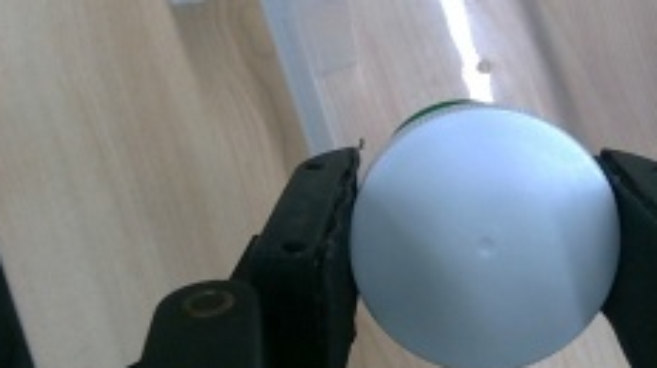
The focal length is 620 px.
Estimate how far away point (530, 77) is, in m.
0.272
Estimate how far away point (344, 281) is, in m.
0.084
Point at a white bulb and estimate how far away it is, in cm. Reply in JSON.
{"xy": [485, 227], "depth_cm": 8.5}
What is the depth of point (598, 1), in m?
0.276
